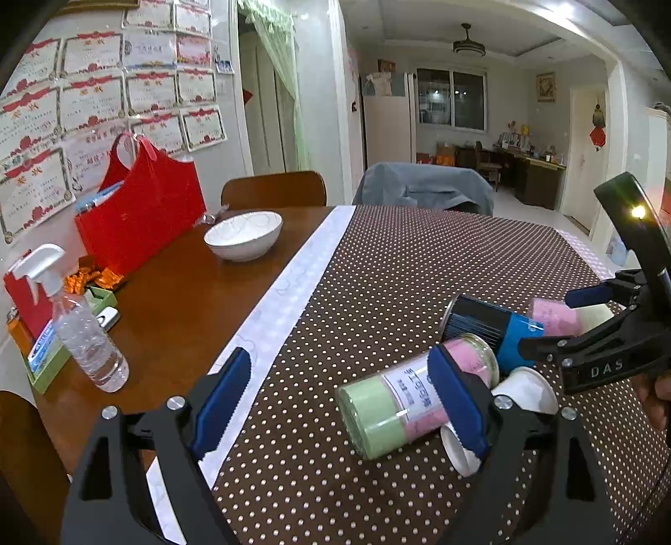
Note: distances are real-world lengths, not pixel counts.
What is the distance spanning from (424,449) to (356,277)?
280mm

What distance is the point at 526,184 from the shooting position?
2.770m

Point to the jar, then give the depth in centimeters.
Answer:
[402, 402], 16.5 centimeters

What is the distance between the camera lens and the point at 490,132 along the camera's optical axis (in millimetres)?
3642

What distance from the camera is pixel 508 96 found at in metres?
3.065

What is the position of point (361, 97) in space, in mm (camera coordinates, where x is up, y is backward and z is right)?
(2639, -3020, 348)

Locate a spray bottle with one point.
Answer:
[80,330]

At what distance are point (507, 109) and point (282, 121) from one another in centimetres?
432.8

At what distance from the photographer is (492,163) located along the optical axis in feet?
11.433

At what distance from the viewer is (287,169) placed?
2150 mm

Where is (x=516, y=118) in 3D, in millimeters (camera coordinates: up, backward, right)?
(3079, -3253, 3409)

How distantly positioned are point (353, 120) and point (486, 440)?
286.0cm

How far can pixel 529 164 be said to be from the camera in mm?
2621

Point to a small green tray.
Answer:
(46, 368)

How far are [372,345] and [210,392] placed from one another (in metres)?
0.234

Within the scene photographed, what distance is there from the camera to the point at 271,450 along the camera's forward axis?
192mm

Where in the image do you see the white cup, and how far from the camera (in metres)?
(520,394), 0.149 metres

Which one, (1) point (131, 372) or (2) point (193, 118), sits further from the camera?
(2) point (193, 118)

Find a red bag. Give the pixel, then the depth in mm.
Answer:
(138,221), 508 mm

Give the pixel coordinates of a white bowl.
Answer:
[243, 234]

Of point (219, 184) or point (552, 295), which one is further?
point (219, 184)

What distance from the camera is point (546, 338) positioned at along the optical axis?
5.04 inches

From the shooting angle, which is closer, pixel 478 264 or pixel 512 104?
pixel 478 264
